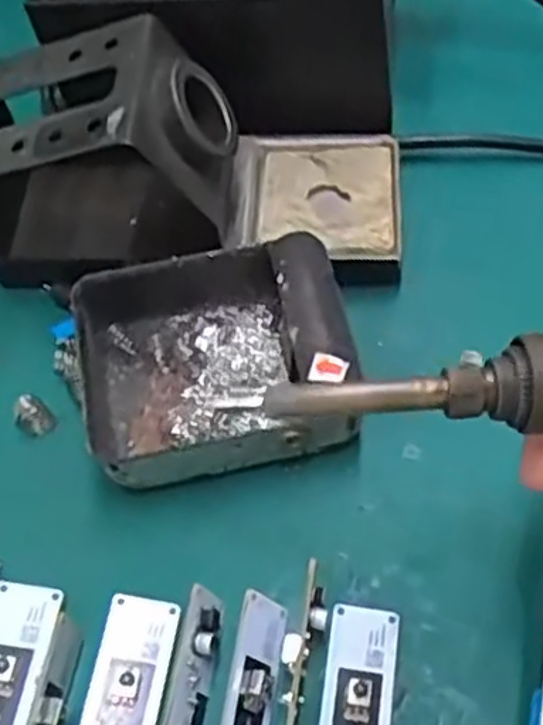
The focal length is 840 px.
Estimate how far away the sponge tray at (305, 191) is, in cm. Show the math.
Edge pixels: (235, 196), (400, 196)
Real size: about 6.8 cm
Apparent size = 400 - 235 = 165 px
Depth = focal length * real size / apparent size = 840 * 6.8 / 165 = 34.6 cm
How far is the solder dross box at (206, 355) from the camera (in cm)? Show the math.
Edge pixels: (82, 393), (354, 340)
Real size: about 9.8 cm
Apparent size = sqrt((354 - 82)^2 + (393 - 340)^2) = 277 px
Depth = focal length * real size / apparent size = 840 * 9.8 / 277 = 29.7 cm
